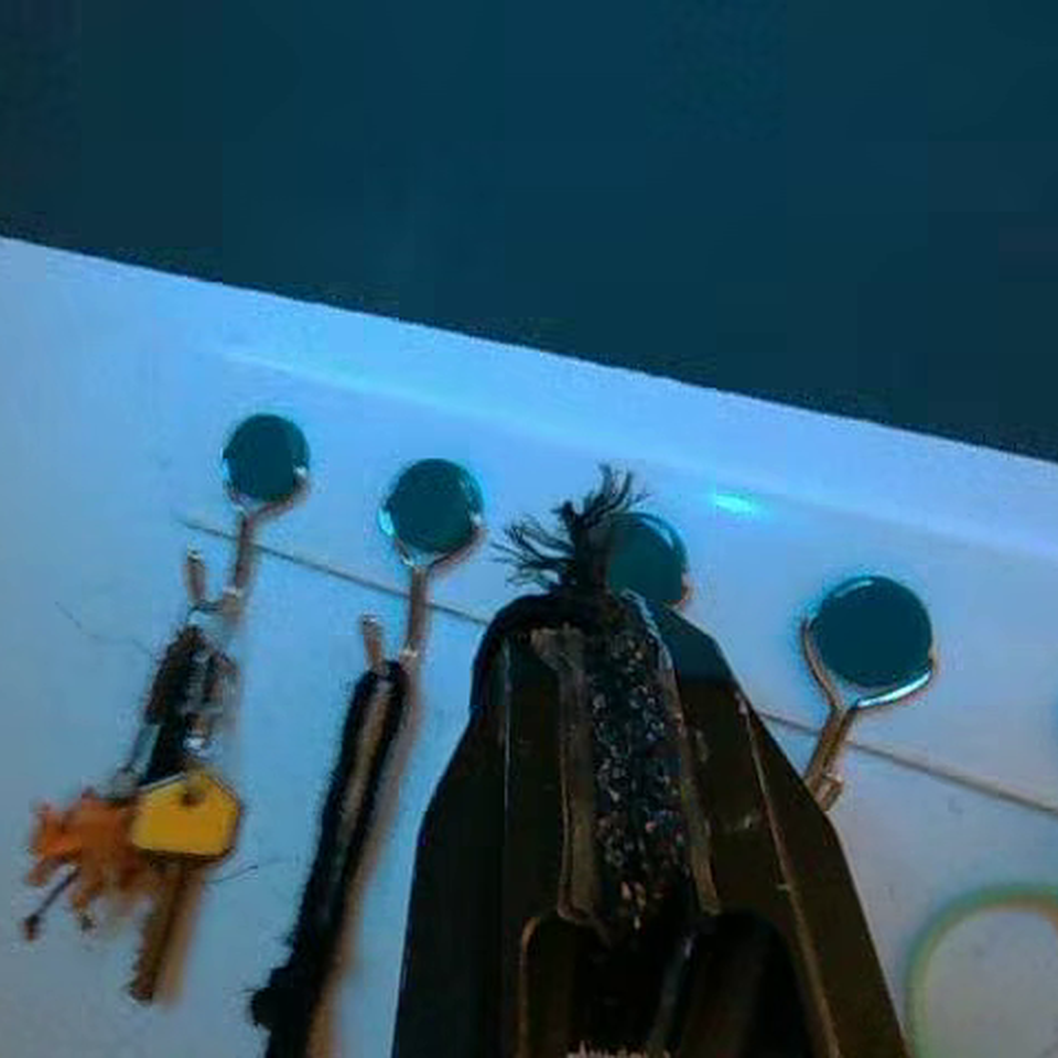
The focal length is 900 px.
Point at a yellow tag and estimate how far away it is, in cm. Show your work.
Location: (179, 816)
Endpoints: (180, 856), (192, 769)
Size in pixels = √((192 - 180)² + (856 - 769)²) = 88 px
Actual size ≈ 1.6 cm
Distance = focal length × actual size / size in pixels = 900 × 1.6 / 88 = 16.4 cm
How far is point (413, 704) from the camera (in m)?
0.161
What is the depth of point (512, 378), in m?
0.170
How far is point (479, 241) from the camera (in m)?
0.183
